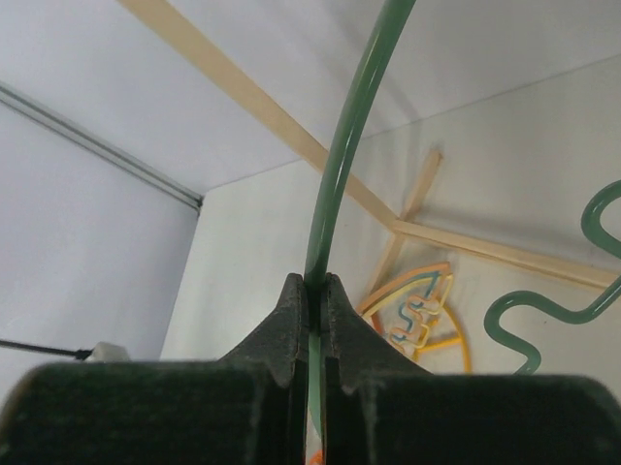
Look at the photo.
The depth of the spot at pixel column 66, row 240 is 0.858 m.
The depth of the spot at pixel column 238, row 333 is 0.772 m.
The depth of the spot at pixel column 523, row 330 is 0.469 m.
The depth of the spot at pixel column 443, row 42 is 0.559 m.
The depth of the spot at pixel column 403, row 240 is 0.620 m.
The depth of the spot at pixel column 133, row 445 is 0.030 m.
